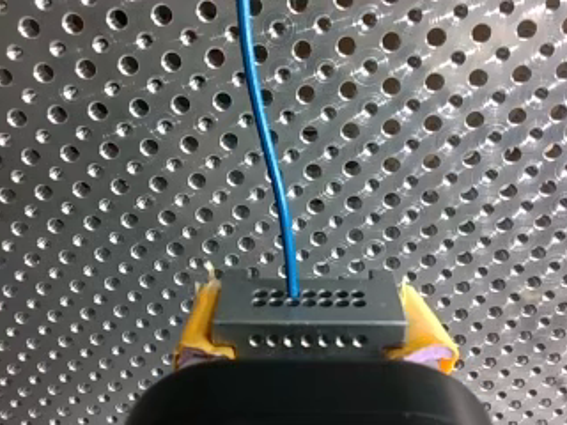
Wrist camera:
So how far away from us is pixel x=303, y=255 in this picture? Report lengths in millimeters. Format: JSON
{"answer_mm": 301}

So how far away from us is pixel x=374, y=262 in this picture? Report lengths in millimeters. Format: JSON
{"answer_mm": 298}

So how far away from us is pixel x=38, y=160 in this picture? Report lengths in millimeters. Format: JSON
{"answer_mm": 278}

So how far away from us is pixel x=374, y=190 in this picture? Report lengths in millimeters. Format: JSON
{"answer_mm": 277}

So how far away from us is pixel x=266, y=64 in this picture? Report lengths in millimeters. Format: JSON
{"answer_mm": 248}

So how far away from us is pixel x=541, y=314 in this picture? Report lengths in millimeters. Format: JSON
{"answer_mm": 312}

